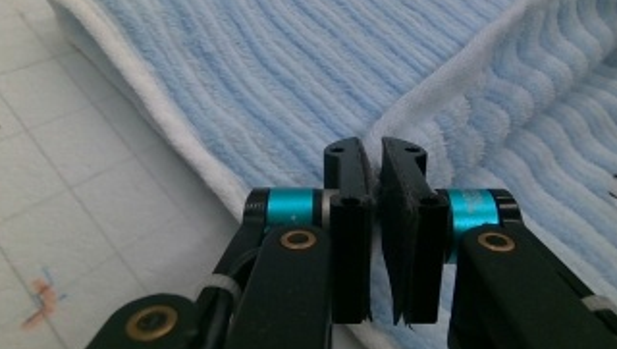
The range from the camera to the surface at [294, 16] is 18.3 cm.
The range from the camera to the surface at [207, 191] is 13.0 cm.
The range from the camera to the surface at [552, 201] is 16.1 cm.
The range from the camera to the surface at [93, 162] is 12.5 cm.
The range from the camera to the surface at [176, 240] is 11.9 cm.
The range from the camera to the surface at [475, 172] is 15.8 cm.
